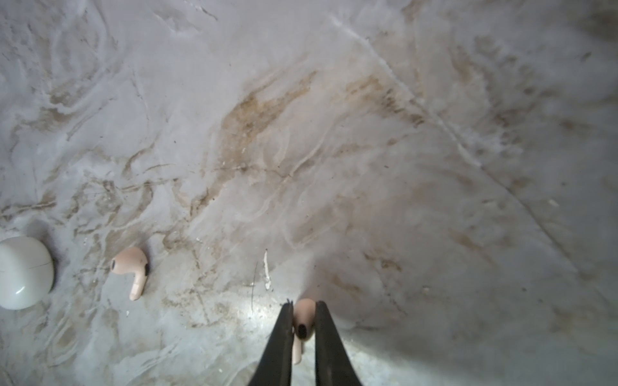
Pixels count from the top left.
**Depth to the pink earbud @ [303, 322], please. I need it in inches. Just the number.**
3.7

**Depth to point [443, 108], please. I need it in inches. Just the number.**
3.4

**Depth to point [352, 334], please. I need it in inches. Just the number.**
4.0

